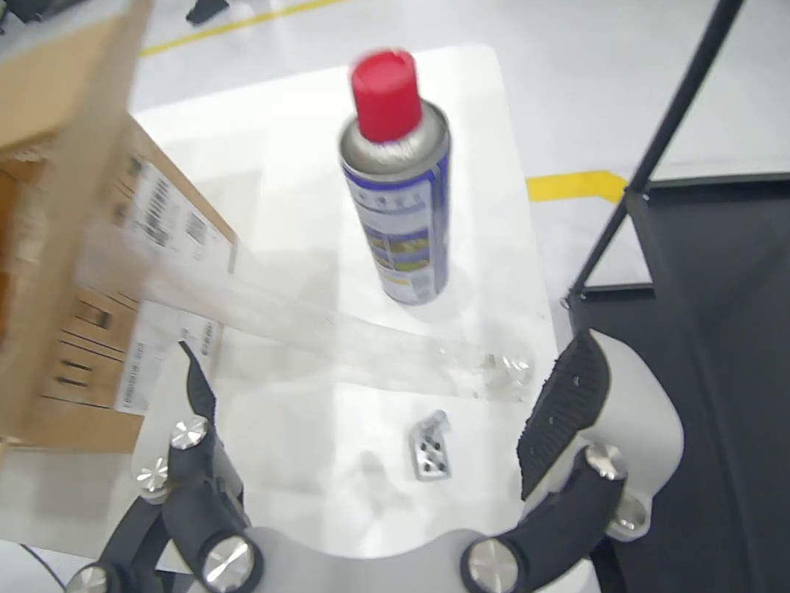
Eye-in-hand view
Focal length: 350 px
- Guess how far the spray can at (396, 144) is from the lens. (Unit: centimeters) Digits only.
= 17.3
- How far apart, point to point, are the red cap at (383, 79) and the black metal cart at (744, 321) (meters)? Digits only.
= 0.576
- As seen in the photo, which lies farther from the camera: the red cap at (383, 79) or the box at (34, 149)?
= box
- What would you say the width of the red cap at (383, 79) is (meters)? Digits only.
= 0.029
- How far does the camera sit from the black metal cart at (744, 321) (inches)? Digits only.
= 16.9
